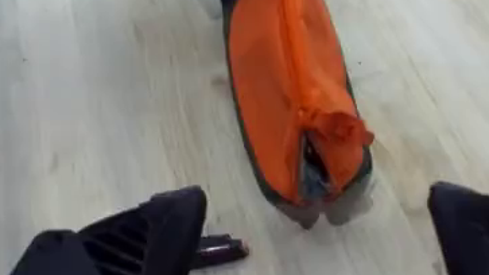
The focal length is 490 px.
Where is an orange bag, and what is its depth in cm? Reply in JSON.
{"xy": [306, 135], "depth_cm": 26.8}
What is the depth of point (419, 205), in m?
0.33
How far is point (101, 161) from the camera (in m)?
0.35
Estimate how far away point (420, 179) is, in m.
0.34
